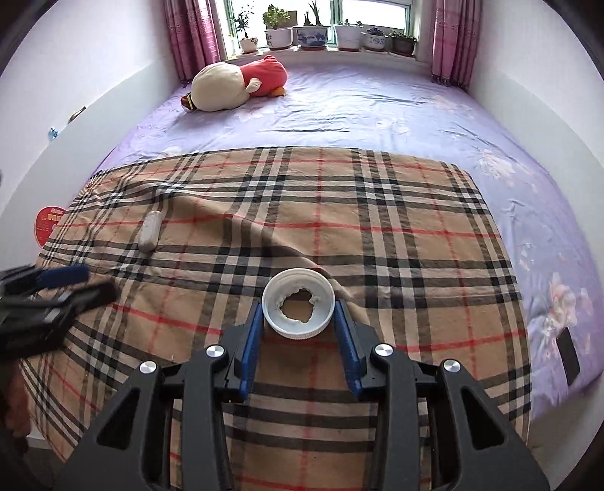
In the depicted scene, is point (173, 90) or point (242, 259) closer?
point (242, 259)

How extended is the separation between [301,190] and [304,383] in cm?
14.6

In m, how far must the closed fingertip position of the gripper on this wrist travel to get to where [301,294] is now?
0.011

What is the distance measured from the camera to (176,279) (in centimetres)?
14.7

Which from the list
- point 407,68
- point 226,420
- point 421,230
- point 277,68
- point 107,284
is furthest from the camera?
point 407,68

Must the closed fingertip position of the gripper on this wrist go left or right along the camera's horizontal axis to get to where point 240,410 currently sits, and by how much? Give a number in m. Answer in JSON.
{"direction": "left", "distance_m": 0.033}

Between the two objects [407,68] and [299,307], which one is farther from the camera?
[407,68]

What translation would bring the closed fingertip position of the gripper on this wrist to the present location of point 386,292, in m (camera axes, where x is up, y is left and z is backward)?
(0.010, -0.051, -0.005)

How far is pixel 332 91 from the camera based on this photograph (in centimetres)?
98.9

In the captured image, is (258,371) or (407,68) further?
(407,68)

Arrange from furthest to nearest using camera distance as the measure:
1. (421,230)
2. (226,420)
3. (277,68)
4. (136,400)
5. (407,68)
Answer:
(407,68)
(277,68)
(421,230)
(226,420)
(136,400)

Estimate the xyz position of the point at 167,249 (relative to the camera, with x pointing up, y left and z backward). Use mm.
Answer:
(-1, 107, -164)

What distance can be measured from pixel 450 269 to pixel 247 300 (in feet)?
0.454

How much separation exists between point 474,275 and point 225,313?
17.3cm

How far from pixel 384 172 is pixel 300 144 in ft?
1.839

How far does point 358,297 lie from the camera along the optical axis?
13.3 centimetres

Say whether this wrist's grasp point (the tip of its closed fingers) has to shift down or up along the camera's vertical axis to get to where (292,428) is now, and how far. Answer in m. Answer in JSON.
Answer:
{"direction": "down", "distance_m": 0.055}

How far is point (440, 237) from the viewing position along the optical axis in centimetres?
15.5

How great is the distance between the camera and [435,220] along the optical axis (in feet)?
0.541

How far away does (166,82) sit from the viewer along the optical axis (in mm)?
1087

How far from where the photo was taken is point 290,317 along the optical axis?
12.6 centimetres

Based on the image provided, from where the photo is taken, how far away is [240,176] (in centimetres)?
21.1

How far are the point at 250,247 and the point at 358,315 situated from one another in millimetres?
83

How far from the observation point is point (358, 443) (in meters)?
0.084

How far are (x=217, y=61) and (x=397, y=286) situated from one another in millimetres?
1867

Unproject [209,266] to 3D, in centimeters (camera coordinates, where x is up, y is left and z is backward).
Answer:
(-1.2, 6.4, -15.3)

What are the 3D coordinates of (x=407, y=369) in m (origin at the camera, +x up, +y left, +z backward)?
(-0.039, -0.034, -0.062)
